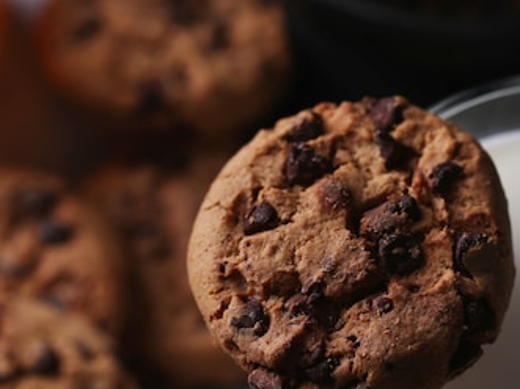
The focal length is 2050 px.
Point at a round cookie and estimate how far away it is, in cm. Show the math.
Pixel: (355, 256)
Edges: (208, 325), (500, 187)
Apparent span = sqrt((500 - 208)**2 + (325 - 187)**2) = 323 px
Actual span ~ 5.8 cm
Depth = focal length * actual span / apparent span = 2050 * 5.8 / 323 = 36.8 cm
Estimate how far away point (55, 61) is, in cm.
50.8
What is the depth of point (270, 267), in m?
0.368
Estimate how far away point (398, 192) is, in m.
0.375
